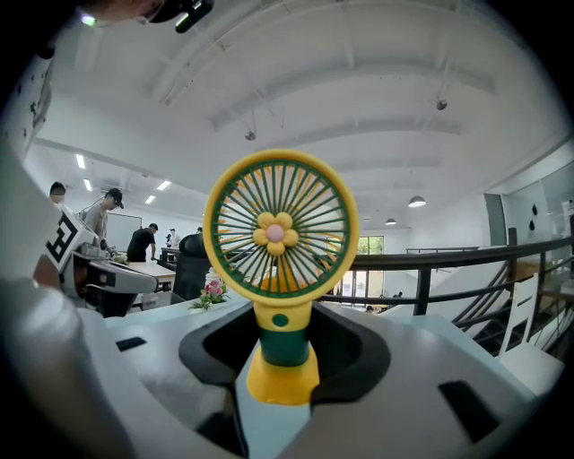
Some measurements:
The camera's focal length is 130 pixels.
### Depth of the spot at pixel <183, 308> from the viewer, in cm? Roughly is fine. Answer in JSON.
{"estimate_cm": 49}

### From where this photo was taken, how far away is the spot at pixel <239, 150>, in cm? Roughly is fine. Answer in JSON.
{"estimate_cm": 308}

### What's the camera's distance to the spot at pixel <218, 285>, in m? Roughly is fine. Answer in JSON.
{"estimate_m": 0.50}

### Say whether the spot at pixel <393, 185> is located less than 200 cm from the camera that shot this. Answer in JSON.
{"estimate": false}

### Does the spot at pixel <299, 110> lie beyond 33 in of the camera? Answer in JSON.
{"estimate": true}

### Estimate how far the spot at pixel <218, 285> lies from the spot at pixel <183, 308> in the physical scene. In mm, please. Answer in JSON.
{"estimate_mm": 247}

